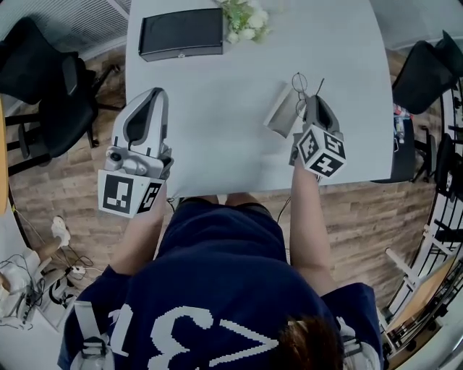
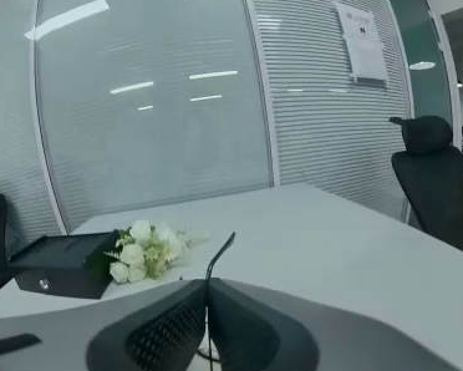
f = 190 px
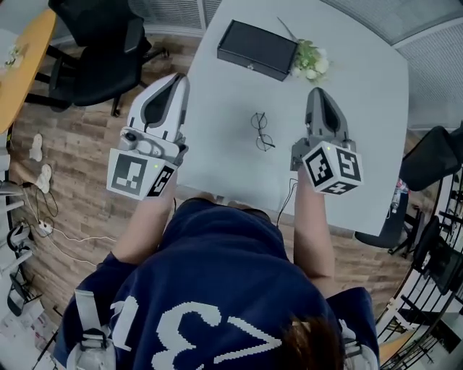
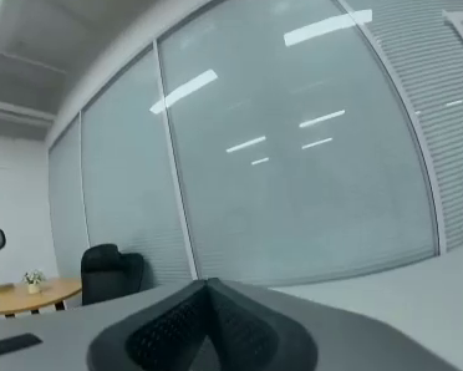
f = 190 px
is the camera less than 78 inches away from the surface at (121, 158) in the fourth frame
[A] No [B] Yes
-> [B]
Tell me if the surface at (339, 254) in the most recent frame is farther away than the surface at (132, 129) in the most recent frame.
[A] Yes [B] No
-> [B]
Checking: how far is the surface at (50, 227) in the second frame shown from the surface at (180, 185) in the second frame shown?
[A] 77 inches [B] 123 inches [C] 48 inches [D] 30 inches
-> [D]
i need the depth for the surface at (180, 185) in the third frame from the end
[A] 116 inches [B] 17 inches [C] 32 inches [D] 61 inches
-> [C]
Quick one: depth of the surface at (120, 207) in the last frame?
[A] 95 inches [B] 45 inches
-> [B]
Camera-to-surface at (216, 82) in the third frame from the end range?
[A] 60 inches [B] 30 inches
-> [B]
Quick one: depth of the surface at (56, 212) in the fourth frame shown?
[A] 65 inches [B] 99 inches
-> [A]
